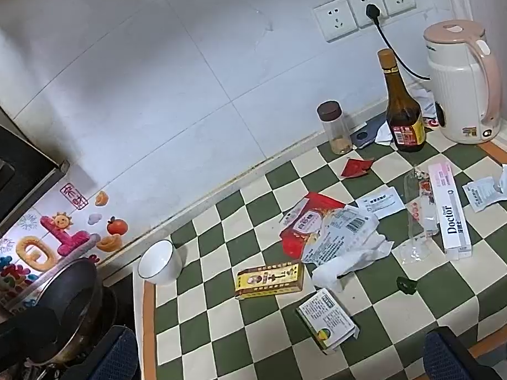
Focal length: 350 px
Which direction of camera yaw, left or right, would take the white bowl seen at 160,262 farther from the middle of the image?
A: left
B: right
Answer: B
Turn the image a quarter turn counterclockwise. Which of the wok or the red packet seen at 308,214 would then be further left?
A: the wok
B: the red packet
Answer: B
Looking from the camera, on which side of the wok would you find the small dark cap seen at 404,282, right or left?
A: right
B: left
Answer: A
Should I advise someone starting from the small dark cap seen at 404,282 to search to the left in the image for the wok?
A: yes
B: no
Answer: A
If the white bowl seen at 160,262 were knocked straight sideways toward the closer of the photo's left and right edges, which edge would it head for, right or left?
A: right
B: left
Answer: B
